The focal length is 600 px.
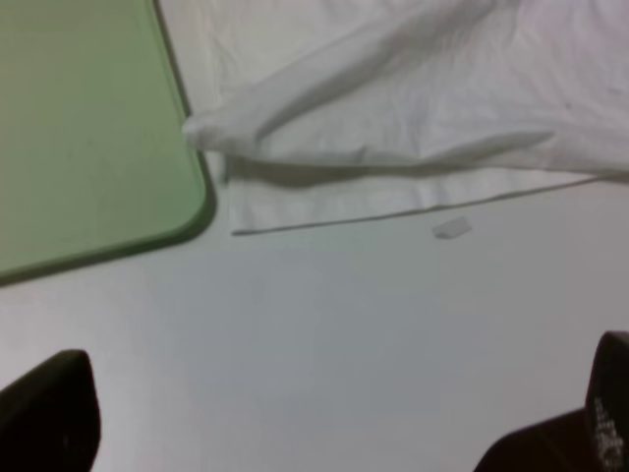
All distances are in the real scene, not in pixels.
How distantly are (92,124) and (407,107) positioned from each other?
233 mm

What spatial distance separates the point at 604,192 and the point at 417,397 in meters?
0.218

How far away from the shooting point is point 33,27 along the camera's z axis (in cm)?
47.9

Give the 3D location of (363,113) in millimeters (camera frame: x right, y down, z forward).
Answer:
(36, -88, 440)

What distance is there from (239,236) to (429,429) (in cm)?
17.4

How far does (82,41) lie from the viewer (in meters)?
0.477

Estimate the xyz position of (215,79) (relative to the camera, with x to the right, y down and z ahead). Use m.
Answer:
(-0.077, -0.120, 0.469)

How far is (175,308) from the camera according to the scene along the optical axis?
15.10 inches

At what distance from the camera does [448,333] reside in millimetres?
390

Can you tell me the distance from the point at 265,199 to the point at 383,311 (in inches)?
4.50

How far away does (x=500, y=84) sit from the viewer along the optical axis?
1.541 feet

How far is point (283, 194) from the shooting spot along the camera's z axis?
1.399 feet

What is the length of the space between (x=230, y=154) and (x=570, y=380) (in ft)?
0.903

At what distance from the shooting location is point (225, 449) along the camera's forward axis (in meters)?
0.347

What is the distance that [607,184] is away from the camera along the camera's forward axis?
1.488 feet

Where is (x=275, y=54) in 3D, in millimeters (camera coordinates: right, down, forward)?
(-31, -143, 481)

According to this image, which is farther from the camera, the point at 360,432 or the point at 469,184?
the point at 469,184

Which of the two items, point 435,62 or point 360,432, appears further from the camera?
point 435,62

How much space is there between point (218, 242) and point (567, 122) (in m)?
0.275

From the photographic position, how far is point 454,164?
44.9 cm
